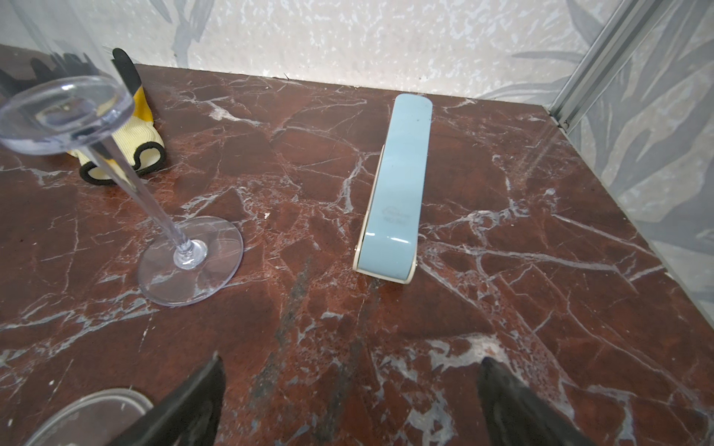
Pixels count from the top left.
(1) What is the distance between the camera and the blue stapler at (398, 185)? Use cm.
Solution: 17.0
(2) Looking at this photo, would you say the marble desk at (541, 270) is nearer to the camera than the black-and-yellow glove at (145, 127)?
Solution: yes
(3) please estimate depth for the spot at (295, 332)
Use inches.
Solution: 6.4
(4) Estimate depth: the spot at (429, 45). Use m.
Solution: 0.362
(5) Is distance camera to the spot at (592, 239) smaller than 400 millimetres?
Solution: yes
